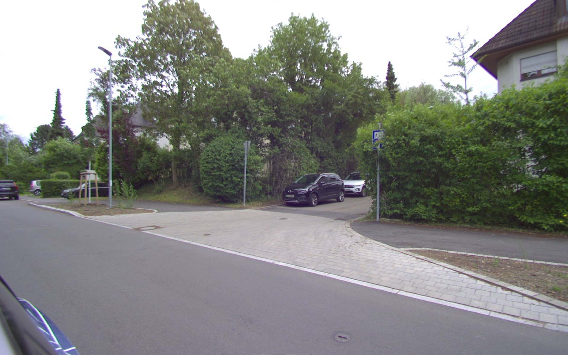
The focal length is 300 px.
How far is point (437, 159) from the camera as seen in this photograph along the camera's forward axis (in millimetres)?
8318

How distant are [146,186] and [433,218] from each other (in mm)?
22275

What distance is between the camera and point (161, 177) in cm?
2625

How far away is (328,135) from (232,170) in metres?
7.87

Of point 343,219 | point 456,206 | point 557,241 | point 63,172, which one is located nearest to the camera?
point 557,241

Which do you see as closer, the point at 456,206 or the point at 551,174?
the point at 551,174

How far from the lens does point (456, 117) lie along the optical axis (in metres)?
9.16

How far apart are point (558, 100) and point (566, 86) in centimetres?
40

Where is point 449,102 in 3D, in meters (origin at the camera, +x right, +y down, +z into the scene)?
(5.36, -2.27, 9.30)

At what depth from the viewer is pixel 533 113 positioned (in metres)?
8.31

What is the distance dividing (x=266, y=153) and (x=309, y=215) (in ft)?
19.4

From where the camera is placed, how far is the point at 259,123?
16.9 m

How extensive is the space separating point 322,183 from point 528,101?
29.3 ft

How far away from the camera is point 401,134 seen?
10.7 metres

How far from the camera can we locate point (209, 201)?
678 inches

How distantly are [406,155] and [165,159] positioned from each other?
58.8ft

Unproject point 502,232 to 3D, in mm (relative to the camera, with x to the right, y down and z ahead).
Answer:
(5500, 1353, 7276)

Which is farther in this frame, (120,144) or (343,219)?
(120,144)

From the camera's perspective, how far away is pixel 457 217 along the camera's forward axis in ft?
28.5

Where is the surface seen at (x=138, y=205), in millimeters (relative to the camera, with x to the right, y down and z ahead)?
(-8241, 1635, 17222)

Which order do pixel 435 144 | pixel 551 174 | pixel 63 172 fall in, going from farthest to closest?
1. pixel 63 172
2. pixel 435 144
3. pixel 551 174

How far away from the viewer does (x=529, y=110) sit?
717cm
